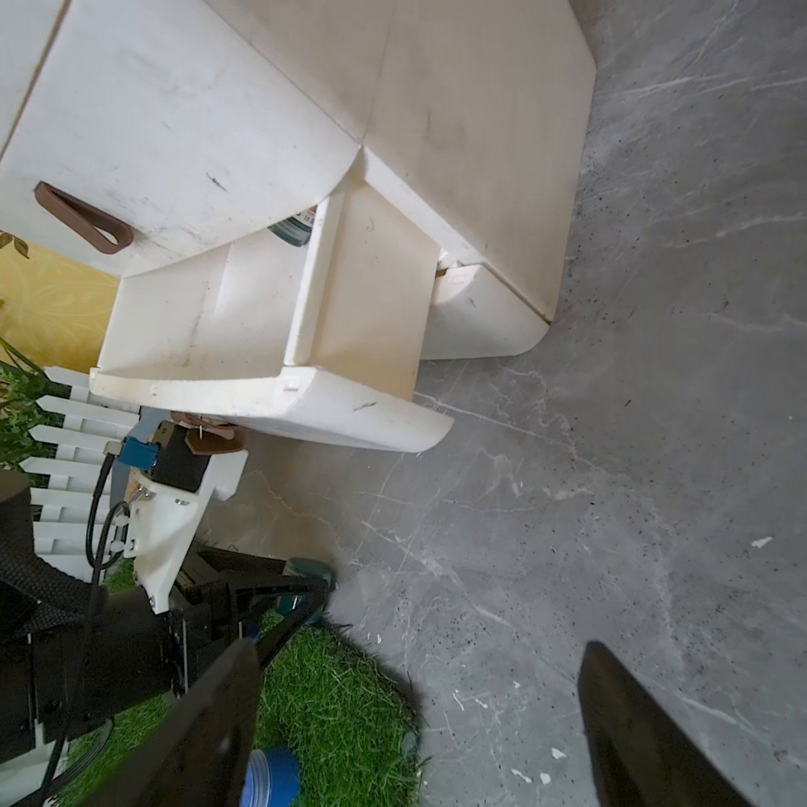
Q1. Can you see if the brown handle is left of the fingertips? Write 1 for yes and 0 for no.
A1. 1

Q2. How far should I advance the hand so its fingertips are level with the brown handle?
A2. About 17.3 cm

